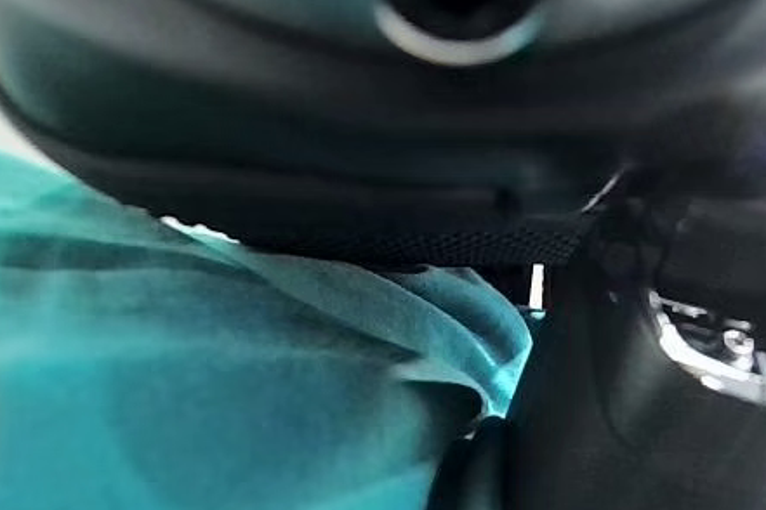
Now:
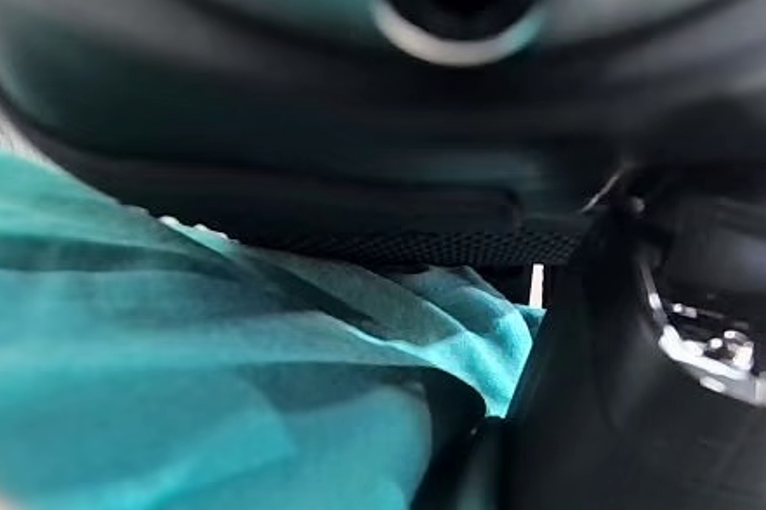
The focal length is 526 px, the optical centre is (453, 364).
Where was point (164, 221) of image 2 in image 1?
on the gripper
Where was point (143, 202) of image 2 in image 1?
on the gripper
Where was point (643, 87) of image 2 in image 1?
on the gripper
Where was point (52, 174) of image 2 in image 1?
on the gripper
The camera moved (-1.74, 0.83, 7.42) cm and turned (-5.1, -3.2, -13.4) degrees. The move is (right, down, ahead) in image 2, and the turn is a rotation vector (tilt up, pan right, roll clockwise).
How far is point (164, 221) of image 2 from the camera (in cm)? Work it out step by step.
In image 1: it moves with the camera, so can't triangulate
Depth ≈ 7.4 cm
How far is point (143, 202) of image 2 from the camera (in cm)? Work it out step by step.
In image 1: it moves with the camera, so can't triangulate
Depth ≈ 6.4 cm
